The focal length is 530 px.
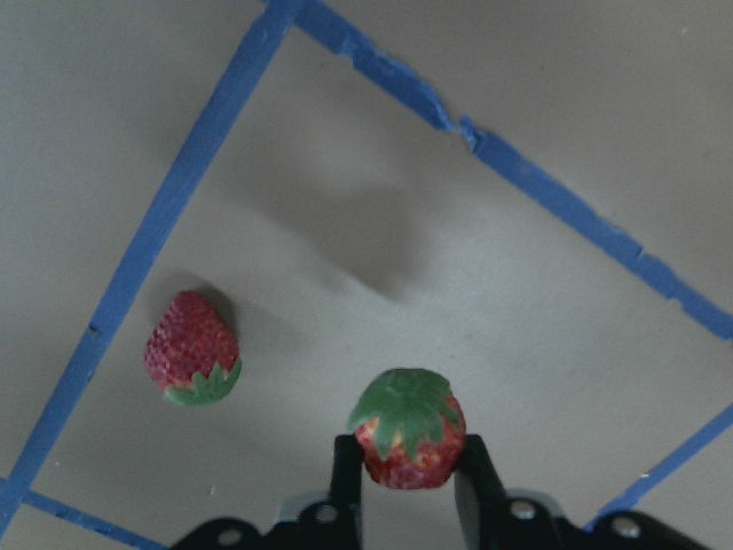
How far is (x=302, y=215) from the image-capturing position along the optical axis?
7.12 inches

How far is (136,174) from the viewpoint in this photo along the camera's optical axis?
0.174 m

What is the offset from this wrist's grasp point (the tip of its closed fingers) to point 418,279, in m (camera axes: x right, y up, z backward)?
(0.006, 0.057, -0.031)

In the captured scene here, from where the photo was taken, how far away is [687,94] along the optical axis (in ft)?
0.546

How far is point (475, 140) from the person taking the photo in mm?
171

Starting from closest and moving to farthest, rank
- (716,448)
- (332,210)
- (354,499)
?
(354,499) → (332,210) → (716,448)

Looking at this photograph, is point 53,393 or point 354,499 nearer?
point 354,499

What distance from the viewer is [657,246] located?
0.617ft

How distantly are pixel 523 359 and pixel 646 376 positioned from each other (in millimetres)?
51

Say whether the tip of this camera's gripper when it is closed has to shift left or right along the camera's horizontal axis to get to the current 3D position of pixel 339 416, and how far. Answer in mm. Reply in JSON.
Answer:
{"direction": "left", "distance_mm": 24}

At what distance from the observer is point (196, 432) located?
0.724 ft

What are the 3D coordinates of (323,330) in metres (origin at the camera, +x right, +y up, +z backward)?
(-0.017, -0.020, -0.200)

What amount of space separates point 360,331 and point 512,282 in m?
0.059

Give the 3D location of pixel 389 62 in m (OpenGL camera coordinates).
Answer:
(0.007, 0.065, -0.161)

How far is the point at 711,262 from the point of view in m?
0.191

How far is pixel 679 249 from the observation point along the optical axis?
189 millimetres

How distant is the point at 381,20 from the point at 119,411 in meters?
0.178

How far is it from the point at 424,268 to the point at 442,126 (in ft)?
0.163

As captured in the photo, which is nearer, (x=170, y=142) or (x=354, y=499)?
(x=354, y=499)

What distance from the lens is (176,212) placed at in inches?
7.09

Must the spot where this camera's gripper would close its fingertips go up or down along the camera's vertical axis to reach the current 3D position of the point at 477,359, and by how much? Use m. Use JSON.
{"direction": "up", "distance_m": 0.026}

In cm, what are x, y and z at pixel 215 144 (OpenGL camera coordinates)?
(-4.9, 4.2, -17.0)

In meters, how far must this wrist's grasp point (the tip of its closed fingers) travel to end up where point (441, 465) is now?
0.031

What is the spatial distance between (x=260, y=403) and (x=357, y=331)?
2.04 inches

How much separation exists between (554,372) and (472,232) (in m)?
0.070

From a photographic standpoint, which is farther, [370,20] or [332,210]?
[332,210]

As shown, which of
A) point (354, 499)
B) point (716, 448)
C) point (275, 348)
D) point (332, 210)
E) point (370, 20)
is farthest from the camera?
point (716, 448)
